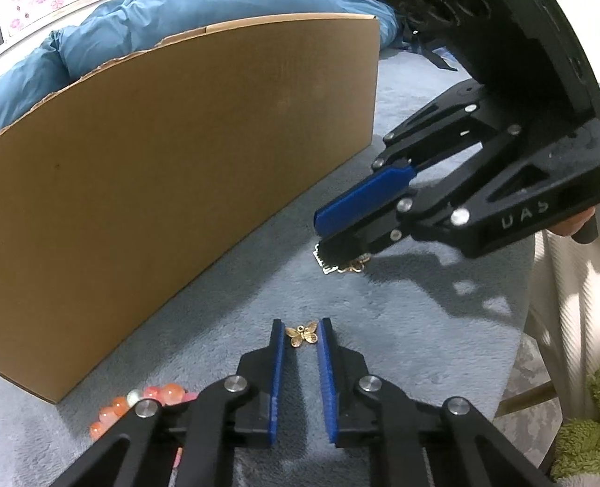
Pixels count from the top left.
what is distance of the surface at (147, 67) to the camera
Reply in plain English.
The depth is 7.3cm.
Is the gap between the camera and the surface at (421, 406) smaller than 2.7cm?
no
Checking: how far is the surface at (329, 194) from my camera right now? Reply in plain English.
18.8cm or so.
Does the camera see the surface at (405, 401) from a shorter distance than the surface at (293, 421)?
yes
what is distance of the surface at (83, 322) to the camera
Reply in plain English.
Maybe 9.6cm.
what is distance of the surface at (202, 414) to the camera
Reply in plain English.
Somewhere near 6.4cm.
